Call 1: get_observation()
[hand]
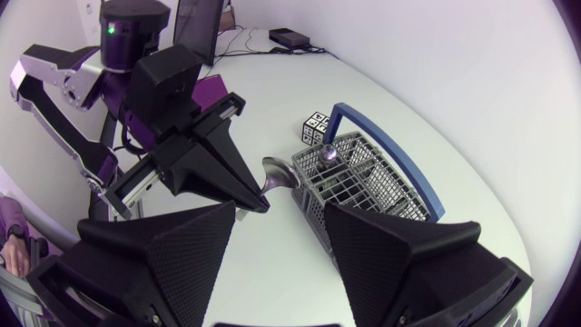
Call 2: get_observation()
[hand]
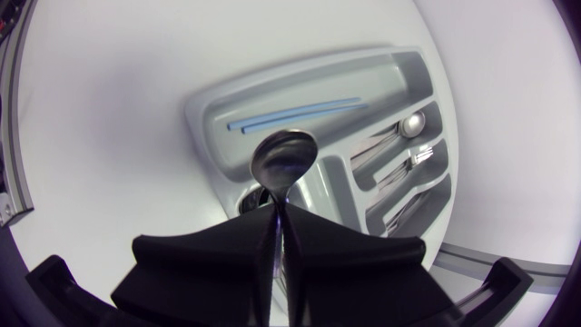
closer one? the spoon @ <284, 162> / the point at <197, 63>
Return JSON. {"value": "spoon @ <284, 162>"}
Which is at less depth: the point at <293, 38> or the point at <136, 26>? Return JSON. {"value": "point at <136, 26>"}
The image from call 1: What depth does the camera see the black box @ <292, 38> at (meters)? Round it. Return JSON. {"value_m": 0.93}
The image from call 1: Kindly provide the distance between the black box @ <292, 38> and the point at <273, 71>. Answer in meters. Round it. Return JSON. {"value_m": 0.32}
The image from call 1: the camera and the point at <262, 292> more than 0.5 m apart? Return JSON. {"value": false}
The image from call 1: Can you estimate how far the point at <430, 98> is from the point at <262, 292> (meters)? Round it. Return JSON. {"value_m": 0.74}
